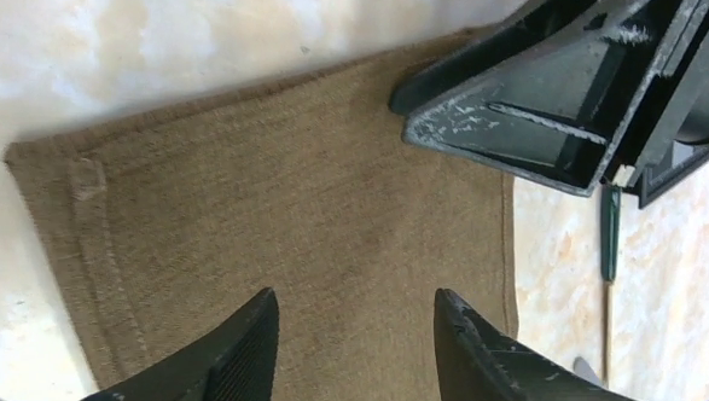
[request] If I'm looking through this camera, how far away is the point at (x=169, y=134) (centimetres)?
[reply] 17.8 centimeters
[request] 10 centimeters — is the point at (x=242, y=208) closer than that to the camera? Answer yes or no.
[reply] no
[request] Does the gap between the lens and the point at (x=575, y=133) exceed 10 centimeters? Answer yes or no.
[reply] yes
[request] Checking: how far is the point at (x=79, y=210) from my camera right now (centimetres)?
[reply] 16.6 centimeters
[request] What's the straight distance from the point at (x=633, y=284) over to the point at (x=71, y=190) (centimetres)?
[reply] 45.0 centimeters
